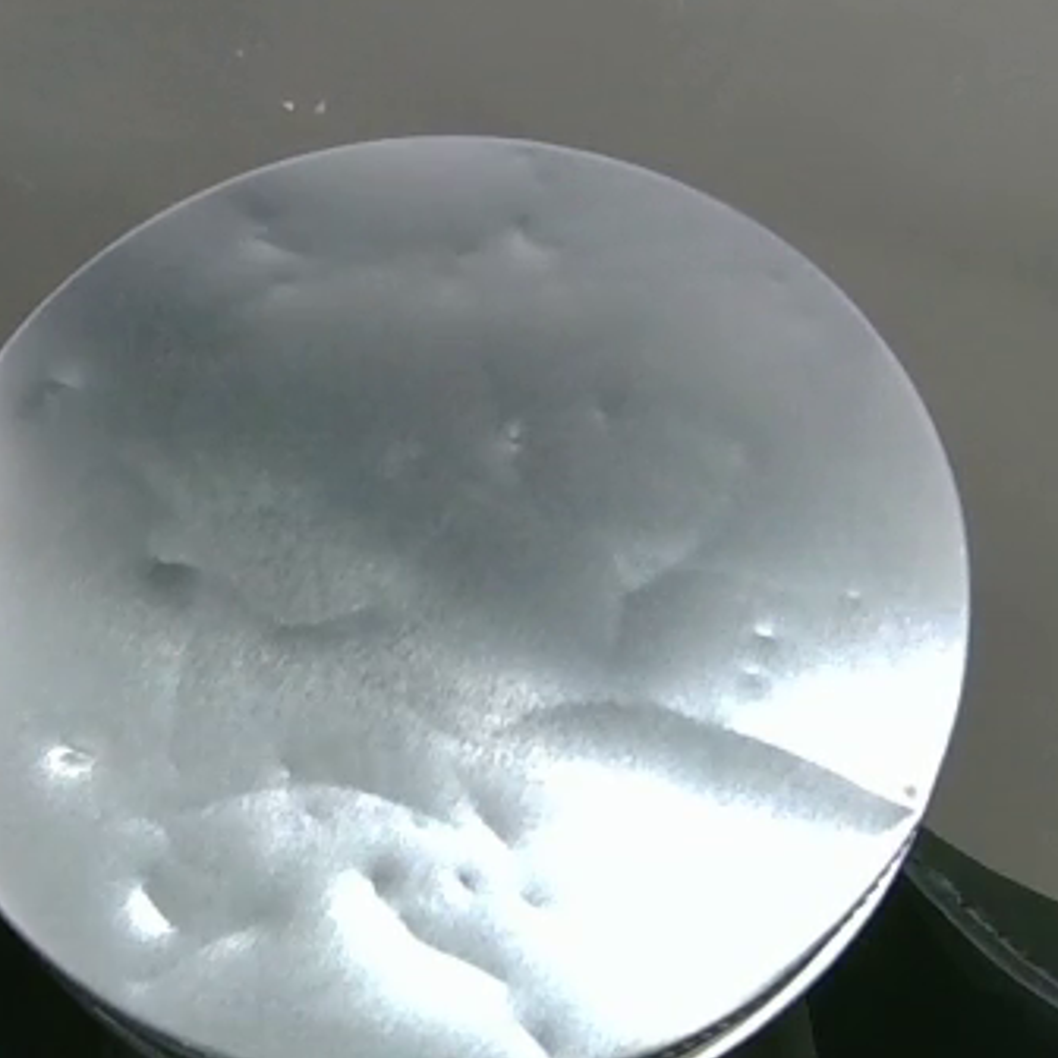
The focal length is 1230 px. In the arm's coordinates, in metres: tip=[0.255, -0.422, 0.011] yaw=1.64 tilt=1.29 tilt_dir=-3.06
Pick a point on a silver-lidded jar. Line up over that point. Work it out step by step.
Silver-lidded jar: pixel (436, 634)
Going straight down, the gripper lands at: (455, 802)
Error right in the picture ≈ 0.002 m
Error up in the picture ≈ -0.006 m, after correcting for the viewing angle (in raw pixels, the point is above the landing spot)
Picture right, in the arm's axes = (cos(yaw), sin(yaw)) = (cos(1.64), sin(1.64)) = (-0.069, 0.998)
Picture up, in the arm's axes = (-sin(yaw), cos(yaw)) = (-0.998, -0.069)
Move = error right × picture right + error up × picture up = 0.002 × (-0.069, 0.998) + (-0.006) × (-0.998, -0.069) = (0.006, 0.002) m
New position = tip + move = (0.255, -0.422) + (0.006, 0.002) = (0.261, -0.420) m
Length of the move = √(0.006² + 0.002²) = 0.006 m
Lined up before the move (within 0.02 m)? 0.006 < 0.02, so yes
